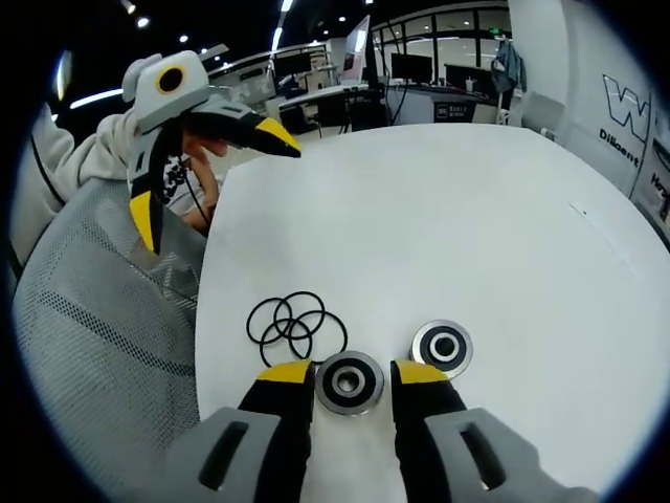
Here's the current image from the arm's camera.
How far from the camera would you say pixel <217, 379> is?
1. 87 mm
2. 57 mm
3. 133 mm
3

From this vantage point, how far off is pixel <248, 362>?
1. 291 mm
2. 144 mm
2

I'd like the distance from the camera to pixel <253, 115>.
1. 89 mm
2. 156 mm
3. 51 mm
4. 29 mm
2

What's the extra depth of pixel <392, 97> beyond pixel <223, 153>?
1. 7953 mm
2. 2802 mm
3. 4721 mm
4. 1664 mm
4

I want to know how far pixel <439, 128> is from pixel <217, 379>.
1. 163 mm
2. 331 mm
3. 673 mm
3

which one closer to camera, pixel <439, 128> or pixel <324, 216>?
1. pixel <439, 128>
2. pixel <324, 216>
2

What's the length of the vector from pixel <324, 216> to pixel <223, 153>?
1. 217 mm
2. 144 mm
2

